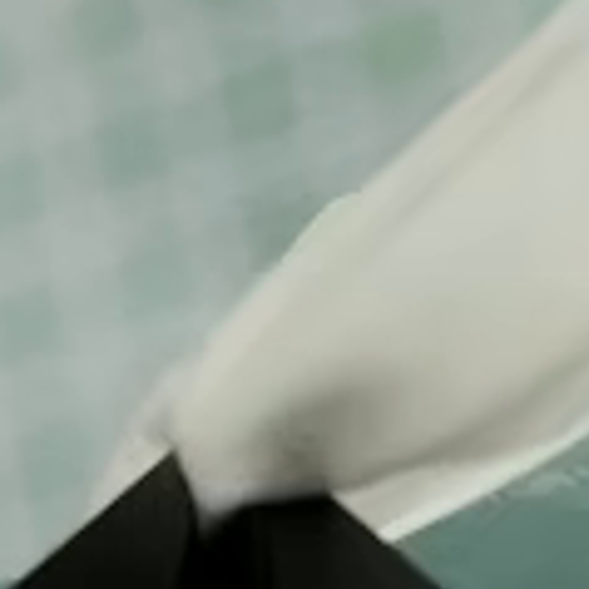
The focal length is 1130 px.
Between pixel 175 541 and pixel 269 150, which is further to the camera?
pixel 269 150

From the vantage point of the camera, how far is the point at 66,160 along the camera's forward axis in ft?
2.09

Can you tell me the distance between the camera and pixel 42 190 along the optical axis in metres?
0.64

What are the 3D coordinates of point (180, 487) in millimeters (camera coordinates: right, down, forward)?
(-18, 30, 176)

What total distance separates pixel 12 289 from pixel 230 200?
14.2cm

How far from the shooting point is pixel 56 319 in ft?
2.08

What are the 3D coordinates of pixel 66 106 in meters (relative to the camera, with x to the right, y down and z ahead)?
(-0.130, -0.108, 0.638)

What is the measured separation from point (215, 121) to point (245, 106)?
0.061 feet

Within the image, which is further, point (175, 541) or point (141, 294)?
point (141, 294)

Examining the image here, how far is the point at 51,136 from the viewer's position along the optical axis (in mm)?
640

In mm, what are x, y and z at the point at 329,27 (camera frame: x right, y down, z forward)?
(18, -140, 594)

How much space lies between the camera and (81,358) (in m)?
0.63

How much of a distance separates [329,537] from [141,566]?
0.03 metres

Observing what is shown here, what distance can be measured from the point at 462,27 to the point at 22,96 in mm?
255

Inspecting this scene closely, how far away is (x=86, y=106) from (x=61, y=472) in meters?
0.21

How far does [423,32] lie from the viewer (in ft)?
1.89

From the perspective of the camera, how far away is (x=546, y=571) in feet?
1.78

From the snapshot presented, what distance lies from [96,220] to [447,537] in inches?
9.95

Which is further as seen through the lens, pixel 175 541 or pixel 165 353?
pixel 165 353

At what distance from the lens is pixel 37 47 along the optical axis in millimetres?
646

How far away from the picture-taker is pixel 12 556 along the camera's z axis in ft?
2.08
